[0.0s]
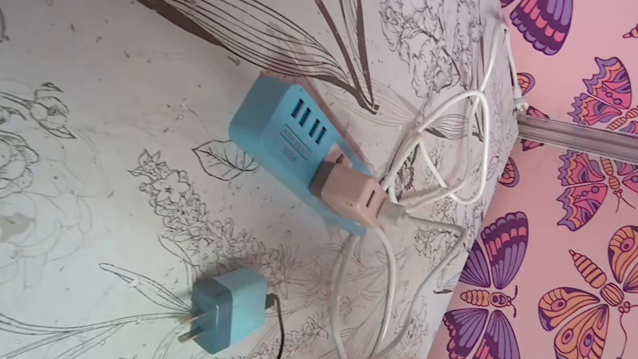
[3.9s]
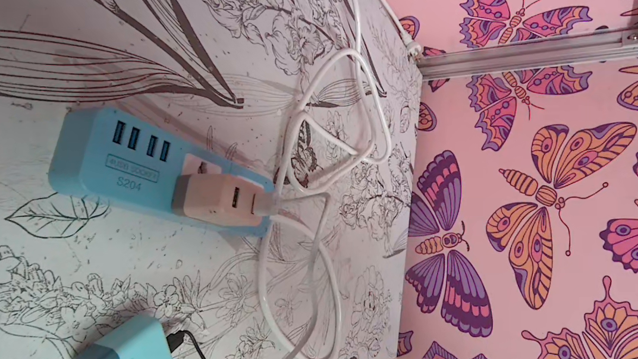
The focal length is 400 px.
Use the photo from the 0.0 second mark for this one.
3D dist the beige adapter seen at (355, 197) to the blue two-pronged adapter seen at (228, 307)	4.2 in
